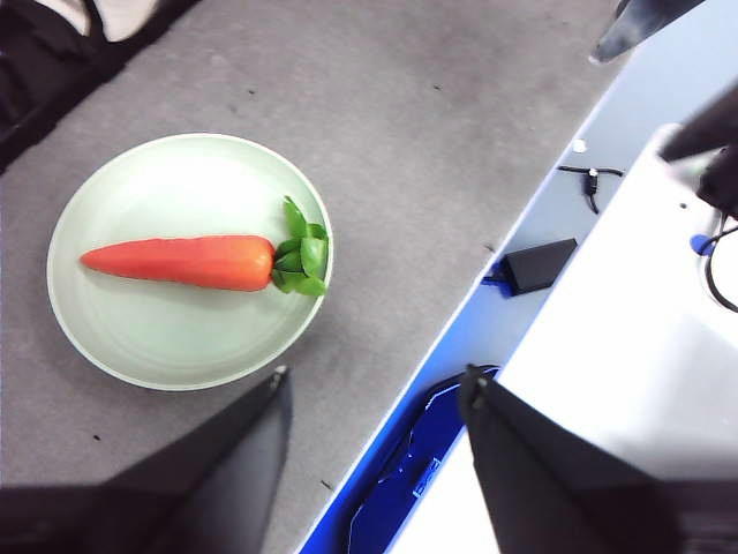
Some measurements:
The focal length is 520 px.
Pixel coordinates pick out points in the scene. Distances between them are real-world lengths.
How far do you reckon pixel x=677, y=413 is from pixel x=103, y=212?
0.46 metres

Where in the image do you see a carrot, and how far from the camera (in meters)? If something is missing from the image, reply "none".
x=183, y=262, 0.37 metres

